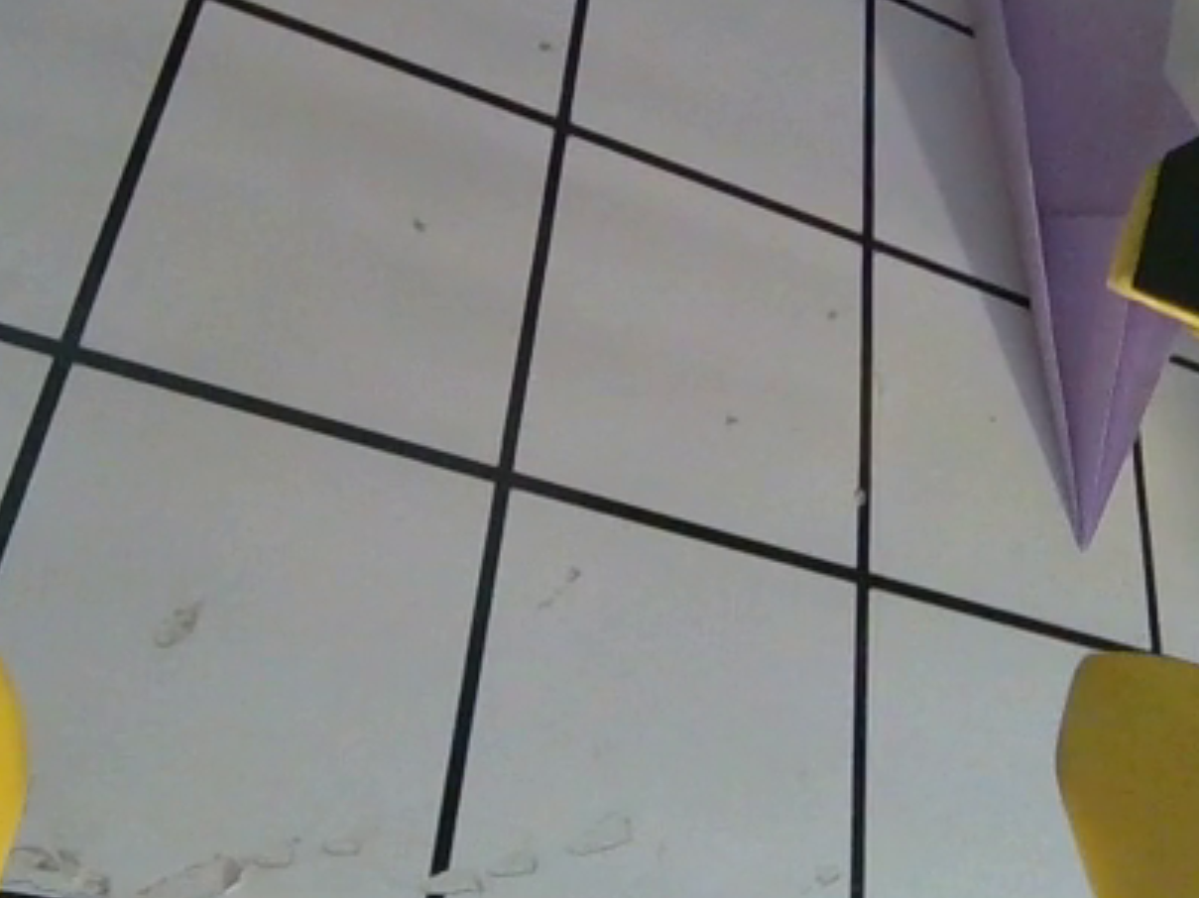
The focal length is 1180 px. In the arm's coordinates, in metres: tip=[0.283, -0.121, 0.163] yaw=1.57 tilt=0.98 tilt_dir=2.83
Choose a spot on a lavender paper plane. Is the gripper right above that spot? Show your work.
Lavender paper plane: at (1072, 7)
Where the gripper would land: (193, 794)
Offset right in the picture ~ 0.256 m
Offset up in the picture ~ 0.248 m
Picture right, in the arm's axes = (cos(yaw), sin(yaw)) = (cos(1.57), sin(1.57)) = (0.001, 1.000)
Picture up, in the arm's axes = (-sin(yaw), cos(yaw)) = (-1.000, 0.001)
Move = offset right * picture right + offset up * picture up = 0.256 * (0.001, 1.000) + 0.248 * (-1.000, 0.001) = (-0.248, 0.256) m
Goal = tip + move = (0.283, -0.121) + (-0.248, 0.256) = (0.035, 0.135) m
Distance to move = sqrt((-0.248)**2 + 0.256**2) = 0.356 m
Lined up (within 0.02 m)? 0.356 >= 0.02, so no
